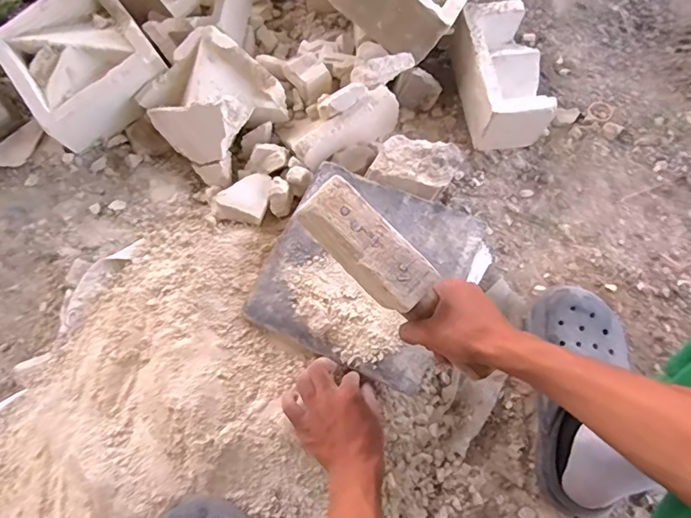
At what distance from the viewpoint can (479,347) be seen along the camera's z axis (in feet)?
1.478

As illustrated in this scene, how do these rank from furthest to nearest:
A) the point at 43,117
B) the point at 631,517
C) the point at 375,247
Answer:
the point at 43,117 > the point at 631,517 > the point at 375,247

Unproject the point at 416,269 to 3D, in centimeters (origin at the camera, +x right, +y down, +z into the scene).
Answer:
(6.5, 1.0, 46.0)

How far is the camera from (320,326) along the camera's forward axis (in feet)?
1.966

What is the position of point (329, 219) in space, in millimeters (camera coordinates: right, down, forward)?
(-14, -35, 448)

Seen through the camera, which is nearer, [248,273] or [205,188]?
[248,273]

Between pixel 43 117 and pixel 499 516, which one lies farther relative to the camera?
pixel 43 117

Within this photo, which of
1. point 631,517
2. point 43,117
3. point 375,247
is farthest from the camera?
point 43,117

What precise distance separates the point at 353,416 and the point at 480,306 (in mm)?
177

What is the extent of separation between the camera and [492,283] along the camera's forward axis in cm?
70.7

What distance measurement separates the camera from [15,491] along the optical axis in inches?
23.69

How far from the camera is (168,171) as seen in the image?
2.557ft

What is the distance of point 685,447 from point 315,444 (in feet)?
1.107

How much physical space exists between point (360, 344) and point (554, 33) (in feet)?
2.074

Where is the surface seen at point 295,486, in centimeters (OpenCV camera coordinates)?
(-5.8, 26.7, 58.5)

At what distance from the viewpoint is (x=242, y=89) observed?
2.392 ft

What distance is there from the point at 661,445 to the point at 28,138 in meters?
0.902

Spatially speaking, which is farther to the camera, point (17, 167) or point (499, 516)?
point (17, 167)

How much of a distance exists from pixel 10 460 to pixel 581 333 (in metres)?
0.724

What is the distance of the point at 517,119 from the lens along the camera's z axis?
71.2 centimetres

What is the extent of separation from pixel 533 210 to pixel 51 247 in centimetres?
71.4

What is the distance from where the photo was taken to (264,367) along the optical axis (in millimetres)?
619

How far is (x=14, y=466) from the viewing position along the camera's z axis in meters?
0.615
